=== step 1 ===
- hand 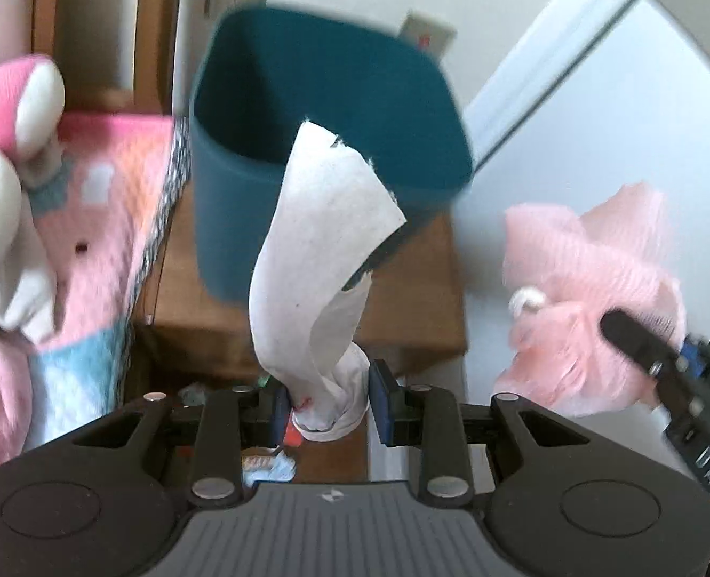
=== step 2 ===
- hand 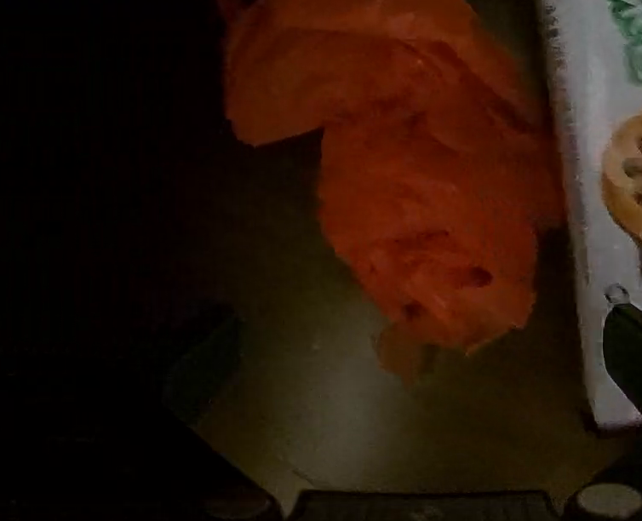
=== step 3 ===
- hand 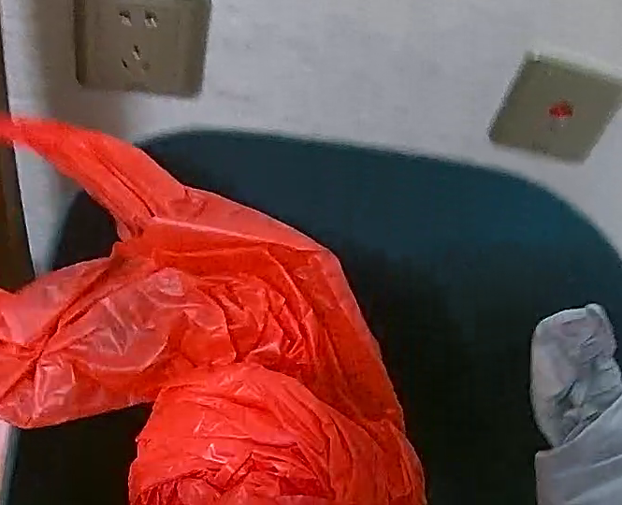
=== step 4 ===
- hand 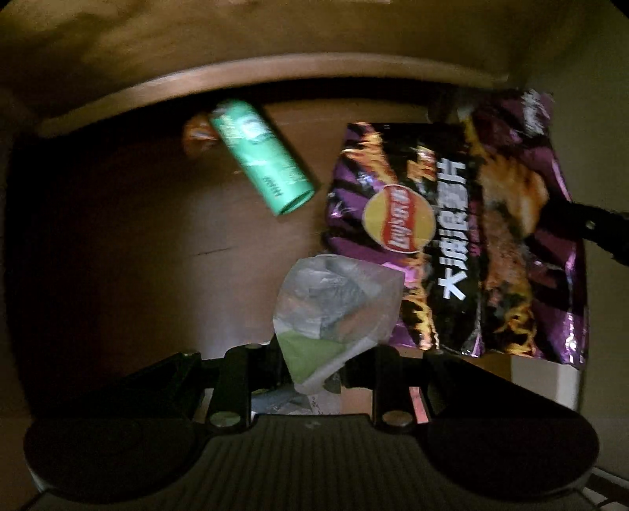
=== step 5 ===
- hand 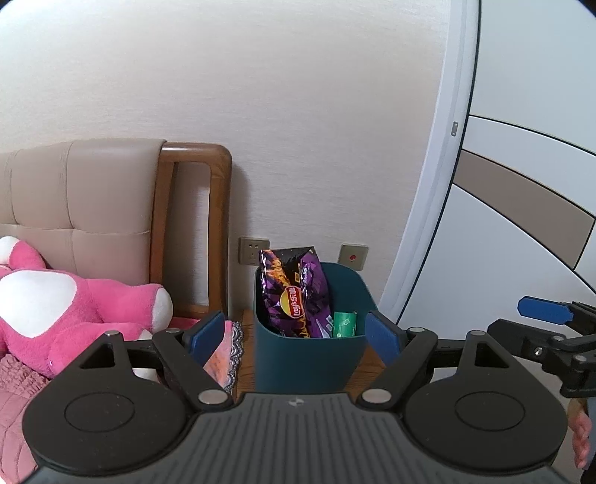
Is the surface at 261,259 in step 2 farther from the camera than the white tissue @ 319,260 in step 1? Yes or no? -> Yes
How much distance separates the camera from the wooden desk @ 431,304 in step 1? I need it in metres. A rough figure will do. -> 0.59 m
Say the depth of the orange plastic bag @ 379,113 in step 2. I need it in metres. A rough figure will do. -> 0.17 m
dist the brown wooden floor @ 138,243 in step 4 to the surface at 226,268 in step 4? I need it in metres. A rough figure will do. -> 0.11 m
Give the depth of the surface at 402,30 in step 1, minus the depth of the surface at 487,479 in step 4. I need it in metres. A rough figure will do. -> 0.47 m
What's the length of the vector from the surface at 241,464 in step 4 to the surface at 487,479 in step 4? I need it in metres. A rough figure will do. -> 0.05 m
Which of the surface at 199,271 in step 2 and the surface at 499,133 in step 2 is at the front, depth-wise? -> The surface at 499,133 in step 2
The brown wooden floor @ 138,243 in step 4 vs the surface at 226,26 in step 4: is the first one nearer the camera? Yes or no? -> No
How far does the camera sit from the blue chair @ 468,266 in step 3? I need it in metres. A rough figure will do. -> 0.32 m
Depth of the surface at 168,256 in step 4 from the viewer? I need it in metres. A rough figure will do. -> 0.29 m
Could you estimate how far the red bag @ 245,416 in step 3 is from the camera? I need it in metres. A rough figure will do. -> 0.14 m
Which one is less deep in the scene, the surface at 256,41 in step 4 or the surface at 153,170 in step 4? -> The surface at 256,41 in step 4
